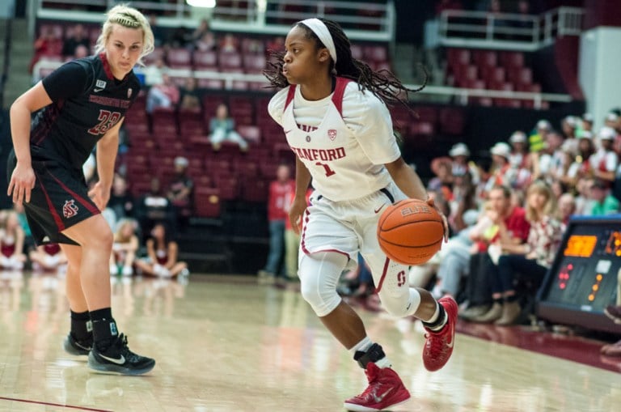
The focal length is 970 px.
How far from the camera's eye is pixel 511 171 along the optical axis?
43.5 ft

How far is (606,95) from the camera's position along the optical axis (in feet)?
60.5

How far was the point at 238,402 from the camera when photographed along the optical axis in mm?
4305

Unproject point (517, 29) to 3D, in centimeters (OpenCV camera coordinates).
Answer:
(455, -386, 2122)

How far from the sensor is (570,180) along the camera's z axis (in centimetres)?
1156

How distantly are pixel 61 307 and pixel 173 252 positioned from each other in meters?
6.16

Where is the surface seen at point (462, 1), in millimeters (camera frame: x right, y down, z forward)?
(3637, -4881, 23094)

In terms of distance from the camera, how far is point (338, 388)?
16.0 ft

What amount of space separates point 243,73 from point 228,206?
4.46 m

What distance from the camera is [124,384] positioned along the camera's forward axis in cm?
463

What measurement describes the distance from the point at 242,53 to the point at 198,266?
6.51 metres

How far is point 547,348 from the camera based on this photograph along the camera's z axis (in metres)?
7.32

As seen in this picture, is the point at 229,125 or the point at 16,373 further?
the point at 229,125

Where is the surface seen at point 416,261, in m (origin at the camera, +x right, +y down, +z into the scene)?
(0.47, 0.24, 4.26)

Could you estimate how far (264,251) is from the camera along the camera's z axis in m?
16.1

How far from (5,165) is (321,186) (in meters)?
13.0

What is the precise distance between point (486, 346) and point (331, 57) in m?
3.51

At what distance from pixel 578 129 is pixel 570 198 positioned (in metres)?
5.40

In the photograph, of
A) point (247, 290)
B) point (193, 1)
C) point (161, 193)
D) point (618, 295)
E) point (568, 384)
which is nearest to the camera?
point (568, 384)

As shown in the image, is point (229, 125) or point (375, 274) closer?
point (375, 274)

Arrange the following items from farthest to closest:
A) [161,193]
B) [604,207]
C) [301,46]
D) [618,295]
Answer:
[161,193] → [604,207] → [618,295] → [301,46]

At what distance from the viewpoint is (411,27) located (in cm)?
2322

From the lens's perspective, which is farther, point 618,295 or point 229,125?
point 229,125
